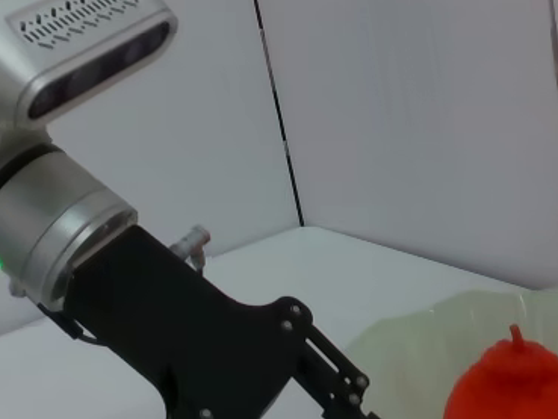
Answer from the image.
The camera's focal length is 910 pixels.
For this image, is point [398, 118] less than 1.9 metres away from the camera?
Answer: Yes
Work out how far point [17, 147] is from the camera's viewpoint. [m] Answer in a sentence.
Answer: I'd estimate 0.375 metres.
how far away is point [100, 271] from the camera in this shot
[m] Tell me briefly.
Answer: Roughly 0.373 metres from the viewpoint.
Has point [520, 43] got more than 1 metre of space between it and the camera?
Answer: No
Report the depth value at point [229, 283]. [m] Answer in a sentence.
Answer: I'd estimate 0.914 metres.
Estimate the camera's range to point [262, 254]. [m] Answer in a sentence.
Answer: That's 0.978 metres.
